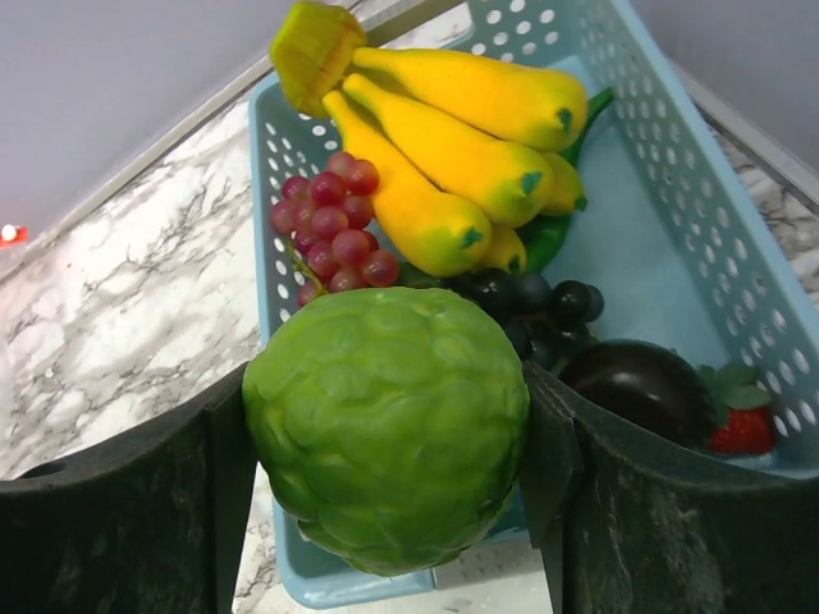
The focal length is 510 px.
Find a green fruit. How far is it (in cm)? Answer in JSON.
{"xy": [388, 395], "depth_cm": 10.0}
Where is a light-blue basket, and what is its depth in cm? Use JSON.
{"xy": [672, 239], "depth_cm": 25.9}
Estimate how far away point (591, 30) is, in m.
0.277
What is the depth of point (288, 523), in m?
0.205
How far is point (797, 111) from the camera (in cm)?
27.0
